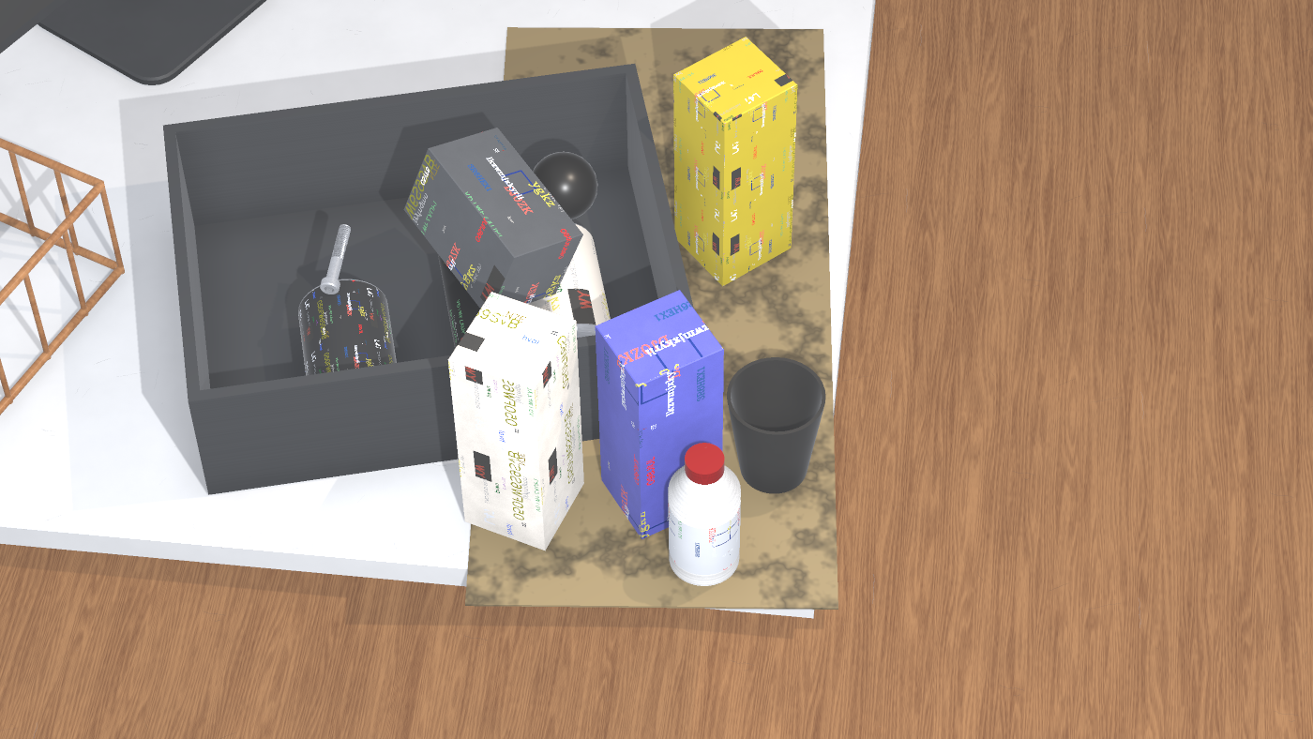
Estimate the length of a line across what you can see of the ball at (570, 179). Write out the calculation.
Physical span ≈ 5.3 cm
Edge pixels: (550, 154), (591, 205)
Apparent span = √((591 − 550)² + (205 − 154)²) = 65 px
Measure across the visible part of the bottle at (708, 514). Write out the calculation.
Physical span ≈ 5.4 cm
Edge pixels: (669, 514), (740, 514)
Apparent span = 740 − 669 = 71 px
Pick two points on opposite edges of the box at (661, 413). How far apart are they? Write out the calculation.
Physical span ≈ 9.8 cm
Edge pixels: (599, 417), (722, 411)
Apparent span = √((722 − 599)² + (417 − 411)²) = 123 px
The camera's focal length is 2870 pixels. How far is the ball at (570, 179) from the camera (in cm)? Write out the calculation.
Distance = focal length × physical span ÷ apparent span = 2870 × 5.3 ÷ 65 = 234.0 cm
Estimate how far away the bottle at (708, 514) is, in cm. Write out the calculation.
Distance = focal length × physical span ÷ apparent span = 2870 × 5.4 ÷ 71 = 218.3 cm
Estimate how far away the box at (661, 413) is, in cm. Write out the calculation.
Distance = focal length × physical span ÷ apparent span = 2870 × 9.8 ÷ 123 = 228.7 cm
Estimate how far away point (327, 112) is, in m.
2.408
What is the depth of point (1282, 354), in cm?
342.0
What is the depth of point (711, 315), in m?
2.420
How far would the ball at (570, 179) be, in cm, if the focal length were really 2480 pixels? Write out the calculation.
Distance = focal length × physical span ÷ apparent span = 2480 × 5.3 ÷ 65 = 202.2 cm
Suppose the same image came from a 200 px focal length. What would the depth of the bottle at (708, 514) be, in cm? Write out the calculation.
Distance = focal length × physical span ÷ apparent span = 200 × 5.4 ÷ 71 = 15.2 cm
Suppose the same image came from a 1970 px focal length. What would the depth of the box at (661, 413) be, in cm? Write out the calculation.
Distance = focal length × physical span ÷ apparent span = 1970 × 9.8 ÷ 123 = 157.0 cm
